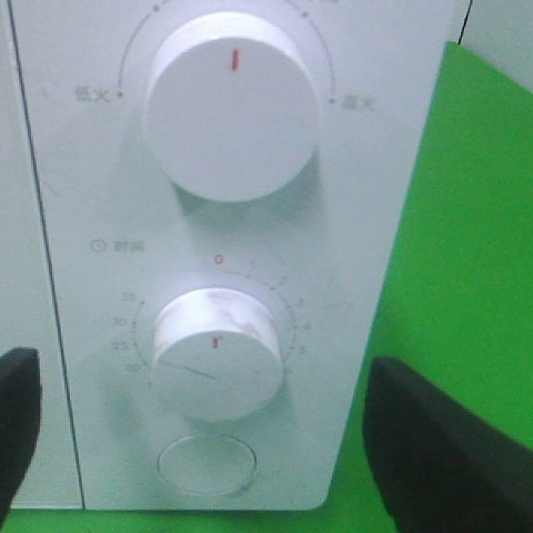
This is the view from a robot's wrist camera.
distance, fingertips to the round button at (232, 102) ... 0.061 m
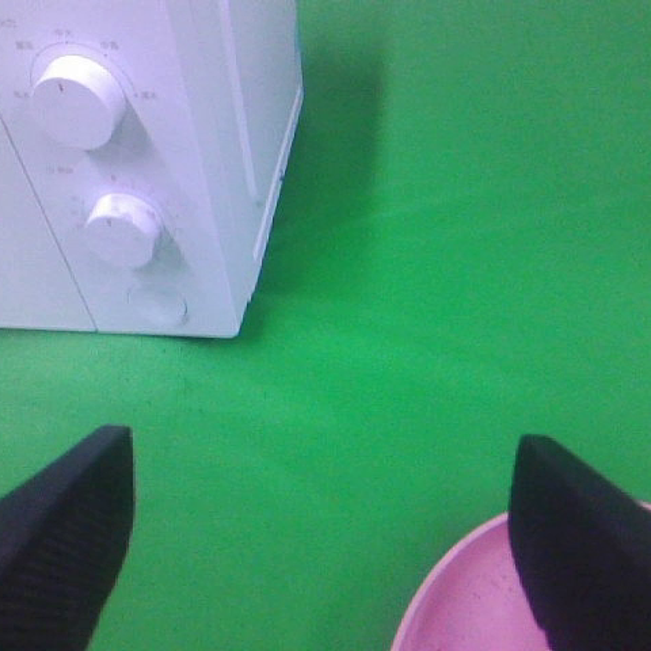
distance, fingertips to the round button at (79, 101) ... 0.230 m
